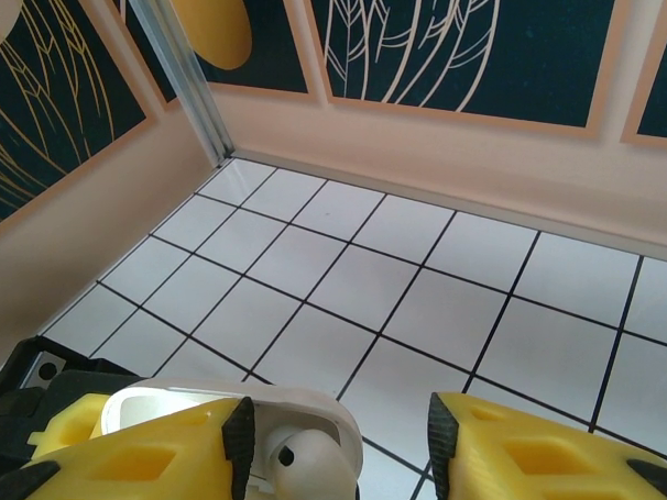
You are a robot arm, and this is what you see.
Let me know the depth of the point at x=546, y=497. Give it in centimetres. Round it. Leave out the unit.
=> 5
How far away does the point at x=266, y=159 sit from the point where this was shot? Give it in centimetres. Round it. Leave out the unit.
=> 73
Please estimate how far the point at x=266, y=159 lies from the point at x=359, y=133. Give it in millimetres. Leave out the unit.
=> 195
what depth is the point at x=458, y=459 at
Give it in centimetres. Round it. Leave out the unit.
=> 8
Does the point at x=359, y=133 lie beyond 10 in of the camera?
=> yes
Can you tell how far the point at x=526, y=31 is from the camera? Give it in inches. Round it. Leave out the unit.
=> 16
